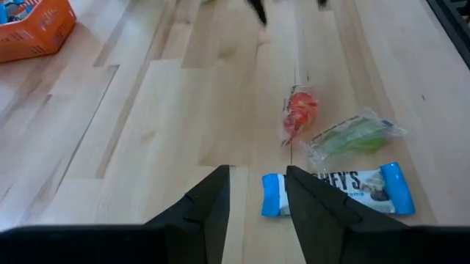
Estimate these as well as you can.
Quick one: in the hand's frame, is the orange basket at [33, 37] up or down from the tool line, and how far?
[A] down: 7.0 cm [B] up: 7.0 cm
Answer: B
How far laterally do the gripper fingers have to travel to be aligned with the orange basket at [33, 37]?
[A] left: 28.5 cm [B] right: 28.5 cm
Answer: A
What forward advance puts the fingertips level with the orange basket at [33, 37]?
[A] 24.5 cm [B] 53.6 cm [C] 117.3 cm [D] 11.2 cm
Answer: A
